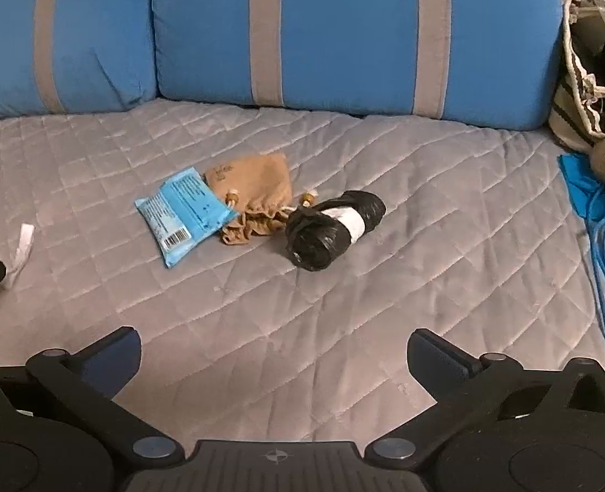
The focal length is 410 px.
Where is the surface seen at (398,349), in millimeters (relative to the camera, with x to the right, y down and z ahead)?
(72, 77, 293)

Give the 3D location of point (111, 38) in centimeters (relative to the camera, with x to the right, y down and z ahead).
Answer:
(-29.2, -32.1, 52.3)

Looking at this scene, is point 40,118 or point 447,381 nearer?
point 447,381

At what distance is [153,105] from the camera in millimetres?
588

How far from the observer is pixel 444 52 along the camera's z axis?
45.9cm

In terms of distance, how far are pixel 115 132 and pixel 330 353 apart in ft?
1.493

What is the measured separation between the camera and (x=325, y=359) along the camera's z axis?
29.2 centimetres

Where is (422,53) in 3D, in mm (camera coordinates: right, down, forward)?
(157, -244, 466)

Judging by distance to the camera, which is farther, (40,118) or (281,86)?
(40,118)

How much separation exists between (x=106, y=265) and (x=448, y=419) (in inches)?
14.70

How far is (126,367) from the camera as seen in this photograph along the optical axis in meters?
0.116

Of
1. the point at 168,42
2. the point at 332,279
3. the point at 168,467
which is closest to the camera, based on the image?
the point at 168,467

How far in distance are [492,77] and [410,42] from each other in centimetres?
12.0

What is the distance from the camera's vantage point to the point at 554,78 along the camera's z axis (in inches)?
17.60

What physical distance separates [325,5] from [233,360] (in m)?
0.432

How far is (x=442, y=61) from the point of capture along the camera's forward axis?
46.7cm

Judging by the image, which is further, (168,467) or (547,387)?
(547,387)

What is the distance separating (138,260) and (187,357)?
126 mm

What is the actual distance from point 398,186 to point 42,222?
0.407 metres

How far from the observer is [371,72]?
49.4cm

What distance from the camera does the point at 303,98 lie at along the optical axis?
0.540m

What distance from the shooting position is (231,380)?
28.2cm

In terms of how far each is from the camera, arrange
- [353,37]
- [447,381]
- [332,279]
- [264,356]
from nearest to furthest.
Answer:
1. [447,381]
2. [264,356]
3. [332,279]
4. [353,37]
